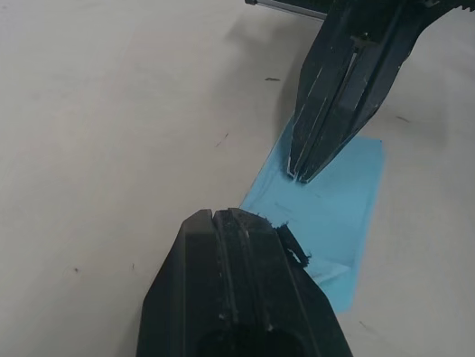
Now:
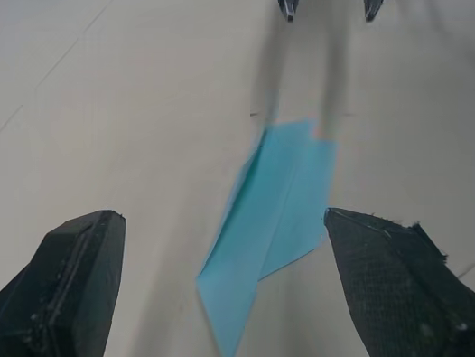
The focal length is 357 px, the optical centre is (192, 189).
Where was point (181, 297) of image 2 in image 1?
[88, 333]
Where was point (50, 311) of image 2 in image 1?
on the gripper
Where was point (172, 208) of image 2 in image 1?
[112, 171]
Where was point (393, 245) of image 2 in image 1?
on the gripper
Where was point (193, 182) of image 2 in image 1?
[157, 140]
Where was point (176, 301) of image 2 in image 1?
[76, 338]
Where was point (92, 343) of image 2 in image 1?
on the gripper
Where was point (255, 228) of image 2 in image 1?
hidden
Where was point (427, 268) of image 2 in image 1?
on the gripper
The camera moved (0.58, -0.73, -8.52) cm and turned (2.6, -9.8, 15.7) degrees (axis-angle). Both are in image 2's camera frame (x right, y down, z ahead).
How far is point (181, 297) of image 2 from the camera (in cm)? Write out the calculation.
In image 1: (88, 333)
Lens distortion: small
With the camera's turn undone = (88, 333) rotated by (-2.6, 9.8, -15.7) degrees = (194, 363)
Shift in y = 363 - 297 = 66 px
Pixels from centre = 363 - 189 = 174 px
Depth = (focal length · move down - pixels from centre · move ahead) / shift = (357 · (-0.73) - 174 · (-8.52)) / 66 = (-260.61 - (-1482.48)) / 66 = 1221.87 / 66 = 18.5 cm
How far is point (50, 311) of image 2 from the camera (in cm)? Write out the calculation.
In image 1: it moves with the camera, so can't triangulate
Depth ≈ 5.7 cm
